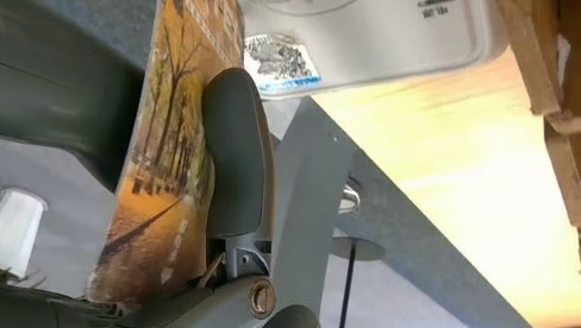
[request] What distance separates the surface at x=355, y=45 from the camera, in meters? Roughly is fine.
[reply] 0.16m
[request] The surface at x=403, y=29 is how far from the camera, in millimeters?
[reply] 156mm
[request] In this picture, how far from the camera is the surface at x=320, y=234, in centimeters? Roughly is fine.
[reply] 140cm
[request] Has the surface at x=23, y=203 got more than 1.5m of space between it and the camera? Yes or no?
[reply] yes
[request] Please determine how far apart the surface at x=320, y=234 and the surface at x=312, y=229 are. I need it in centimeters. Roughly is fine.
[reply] 4cm
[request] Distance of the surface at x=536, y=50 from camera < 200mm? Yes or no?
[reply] yes
